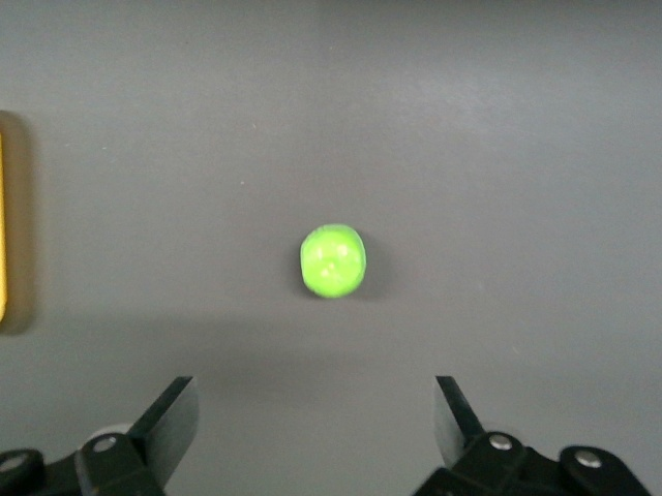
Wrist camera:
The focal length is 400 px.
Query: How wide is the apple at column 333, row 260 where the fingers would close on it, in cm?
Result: approximately 6.8cm
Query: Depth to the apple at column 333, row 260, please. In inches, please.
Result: approximately 15.7in
